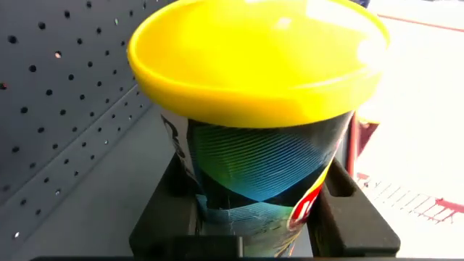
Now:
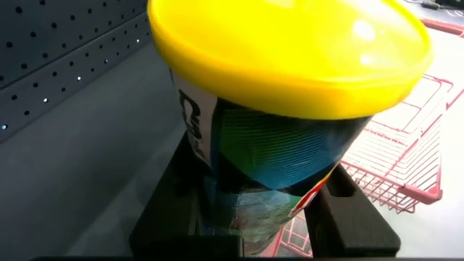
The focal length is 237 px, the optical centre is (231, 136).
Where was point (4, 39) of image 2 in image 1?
[61, 109]
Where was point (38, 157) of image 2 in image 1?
[96, 223]
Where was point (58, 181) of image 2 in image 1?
[121, 250]
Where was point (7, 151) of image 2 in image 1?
[65, 219]
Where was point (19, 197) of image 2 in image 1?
out of view
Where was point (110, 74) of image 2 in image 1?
[149, 120]
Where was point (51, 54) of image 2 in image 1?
[98, 114]
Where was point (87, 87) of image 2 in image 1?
[129, 138]
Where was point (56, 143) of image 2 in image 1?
[111, 205]
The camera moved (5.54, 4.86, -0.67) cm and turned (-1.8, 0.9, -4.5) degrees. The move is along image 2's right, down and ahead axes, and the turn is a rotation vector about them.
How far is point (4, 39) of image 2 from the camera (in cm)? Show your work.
Same point in image 1: (61, 109)
Lens distortion: small
With the camera's turn undone = (61, 109) rotated by (1.8, -0.9, 4.5) degrees = (57, 87)
Parallax in x = 57 - 4 = 53 px
Pixels from centre = 57 - 231 = -174 px
Depth = (focal length * move right - pixels from centre * move ahead) / parallax = (237 * 5.54 - (-174) * (-0.67)) / 53 = (1312.98 - 116.58) / 53 = 1196.4 / 53 = 22.6 cm
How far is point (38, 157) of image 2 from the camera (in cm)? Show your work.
Same point in image 1: (96, 223)
Lens distortion: small
With the camera's turn undone = (96, 223) rotated by (1.8, -0.9, 4.5) degrees = (86, 204)
Parallax in x = 86 - 38 = 48 px
Pixels from centre = 86 - 231 = -145 px
Depth = (focal length * move right - pixels from centre * move ahead) / parallax = (237 * 5.54 - (-145) * (-0.67)) / 48 = (1312.98 - 97.15) / 48 = 1215.83 / 48 = 25.3 cm
